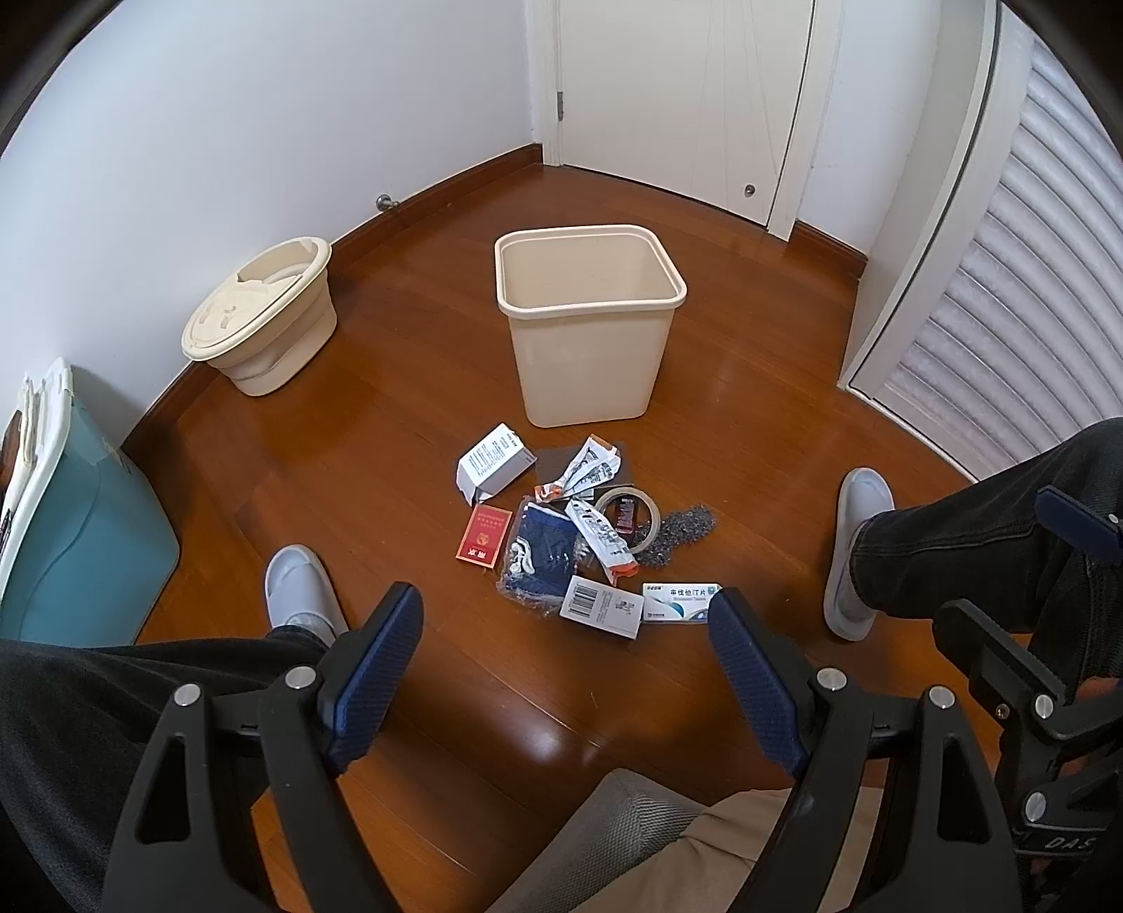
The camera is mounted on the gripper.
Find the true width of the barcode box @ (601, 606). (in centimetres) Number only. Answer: 6.6
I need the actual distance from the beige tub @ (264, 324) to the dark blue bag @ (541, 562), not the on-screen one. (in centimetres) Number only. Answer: 68.9
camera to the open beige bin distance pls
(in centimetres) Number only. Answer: 53.7
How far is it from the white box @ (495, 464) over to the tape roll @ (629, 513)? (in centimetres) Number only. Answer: 23.0
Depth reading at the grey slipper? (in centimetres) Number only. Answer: 55.9
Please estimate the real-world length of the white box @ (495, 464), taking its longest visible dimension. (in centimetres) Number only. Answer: 13.5
